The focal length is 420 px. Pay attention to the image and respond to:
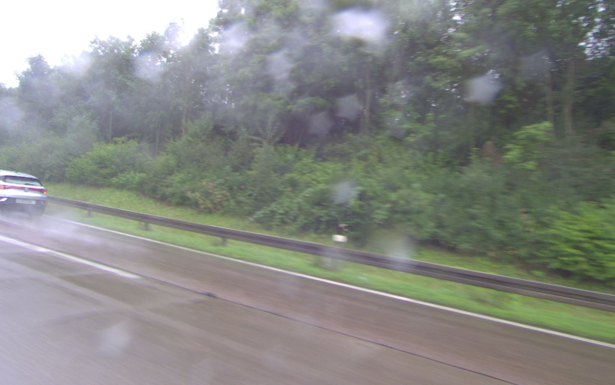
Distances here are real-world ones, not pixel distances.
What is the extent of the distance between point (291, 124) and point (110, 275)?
62.2ft

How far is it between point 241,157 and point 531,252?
14.4 m

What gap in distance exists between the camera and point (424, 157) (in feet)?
58.0

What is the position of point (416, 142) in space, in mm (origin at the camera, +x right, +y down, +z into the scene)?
(5551, -2454, 21395)

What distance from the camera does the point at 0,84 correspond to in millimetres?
41488

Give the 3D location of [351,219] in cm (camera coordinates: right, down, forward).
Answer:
(171, 103, 1616)

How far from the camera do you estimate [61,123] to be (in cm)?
3539

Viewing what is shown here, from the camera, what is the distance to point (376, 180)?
53.7 feet

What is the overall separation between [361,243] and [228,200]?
7.62 m

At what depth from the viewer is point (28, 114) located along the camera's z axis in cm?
4575

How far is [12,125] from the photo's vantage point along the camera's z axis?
3676 cm

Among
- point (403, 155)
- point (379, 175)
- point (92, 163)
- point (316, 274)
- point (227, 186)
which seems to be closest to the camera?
point (316, 274)

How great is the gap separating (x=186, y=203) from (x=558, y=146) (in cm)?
1667

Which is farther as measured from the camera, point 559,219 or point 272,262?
point 559,219

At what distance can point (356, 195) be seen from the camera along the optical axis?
1587cm

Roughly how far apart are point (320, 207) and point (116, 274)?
407 inches

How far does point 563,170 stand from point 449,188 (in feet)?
12.8

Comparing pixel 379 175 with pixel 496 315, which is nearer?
pixel 496 315

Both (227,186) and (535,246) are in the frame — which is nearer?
(535,246)

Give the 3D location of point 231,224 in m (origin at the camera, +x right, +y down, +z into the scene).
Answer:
(-3.45, 1.39, 18.90)

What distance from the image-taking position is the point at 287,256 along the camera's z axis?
41.4ft

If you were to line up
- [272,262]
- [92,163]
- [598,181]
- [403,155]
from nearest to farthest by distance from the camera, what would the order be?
[272,262]
[598,181]
[403,155]
[92,163]

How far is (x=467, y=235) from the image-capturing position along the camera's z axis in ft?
45.5
